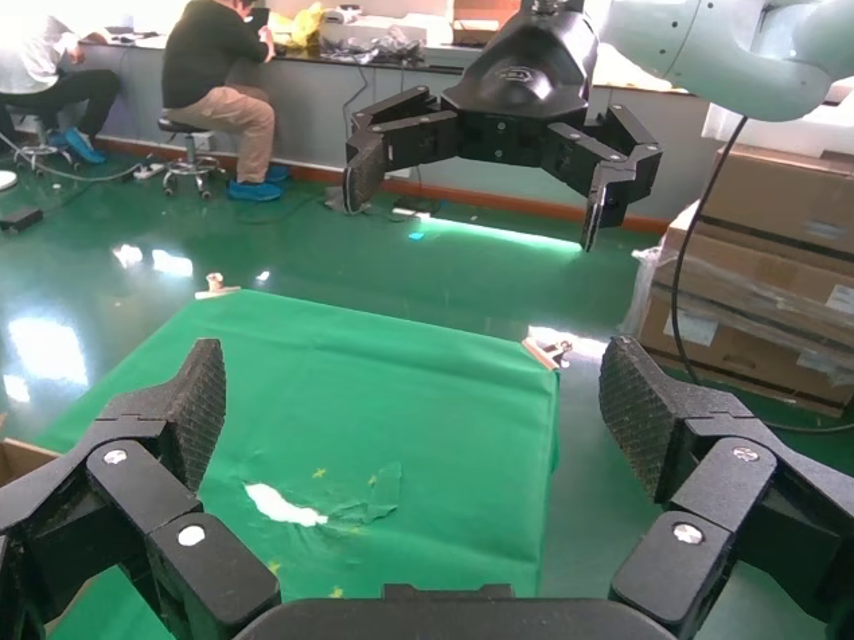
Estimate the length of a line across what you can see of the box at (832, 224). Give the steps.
Physical size ≈ 28.8 cm
Edge pixels: (821, 266), (849, 162)
Size in pixels = √((849 − 821)² + (266 − 162)²) = 108 px
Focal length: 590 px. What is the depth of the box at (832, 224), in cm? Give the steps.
Depth = focal length × physical size ÷ size in pixels = 590 × 28.8 ÷ 108 = 157.3 cm
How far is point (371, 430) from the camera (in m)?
0.724
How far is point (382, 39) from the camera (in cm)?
315.4
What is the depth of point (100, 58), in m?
3.892
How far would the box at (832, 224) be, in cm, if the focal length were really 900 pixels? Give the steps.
Depth = focal length × physical size ÷ size in pixels = 900 × 28.8 ÷ 108 = 240.0 cm
